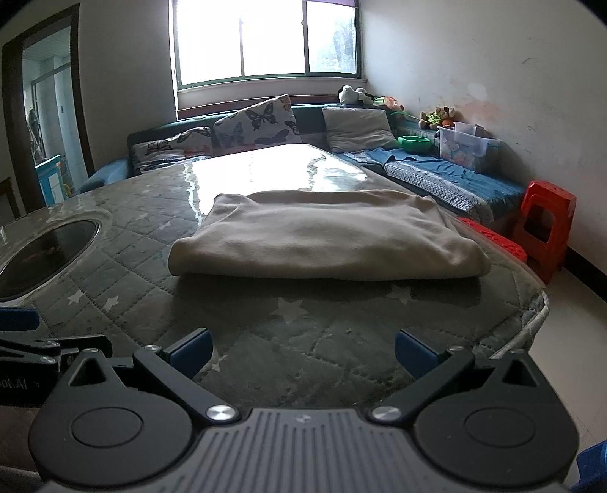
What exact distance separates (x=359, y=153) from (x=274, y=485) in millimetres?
2075

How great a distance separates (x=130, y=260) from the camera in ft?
0.860

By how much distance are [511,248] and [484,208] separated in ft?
2.205

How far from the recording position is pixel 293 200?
312 mm

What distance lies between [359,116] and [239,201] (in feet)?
6.928

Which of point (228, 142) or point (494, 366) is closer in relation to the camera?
point (494, 366)

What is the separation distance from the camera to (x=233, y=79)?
7.534ft

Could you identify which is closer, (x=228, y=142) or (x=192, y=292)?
(x=192, y=292)

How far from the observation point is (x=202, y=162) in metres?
0.605

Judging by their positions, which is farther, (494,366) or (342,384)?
(342,384)

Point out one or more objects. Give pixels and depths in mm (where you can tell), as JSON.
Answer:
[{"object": "garment", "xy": [323, 235], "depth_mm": 235}, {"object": "red stool", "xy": [546, 220]}]

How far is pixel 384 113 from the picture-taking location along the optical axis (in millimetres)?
2094

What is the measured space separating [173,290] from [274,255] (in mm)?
92

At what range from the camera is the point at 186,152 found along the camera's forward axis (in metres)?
1.707

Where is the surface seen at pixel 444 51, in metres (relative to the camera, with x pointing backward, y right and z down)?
(-1.558, 1.102, -1.676)

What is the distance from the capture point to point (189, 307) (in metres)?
0.202

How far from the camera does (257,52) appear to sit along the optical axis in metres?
2.215

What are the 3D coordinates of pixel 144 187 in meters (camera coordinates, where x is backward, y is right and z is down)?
(-0.491, -0.327, -0.153)
